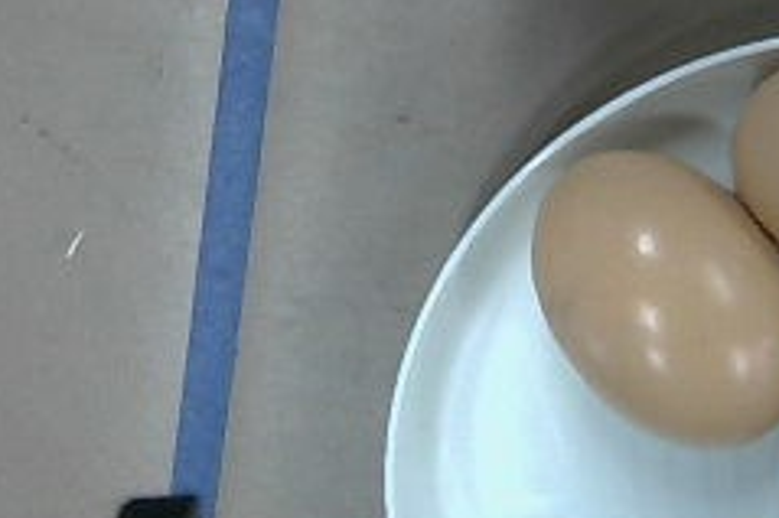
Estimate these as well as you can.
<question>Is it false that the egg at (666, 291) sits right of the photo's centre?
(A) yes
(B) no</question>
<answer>B</answer>
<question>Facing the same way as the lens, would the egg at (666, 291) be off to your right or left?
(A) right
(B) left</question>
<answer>A</answer>
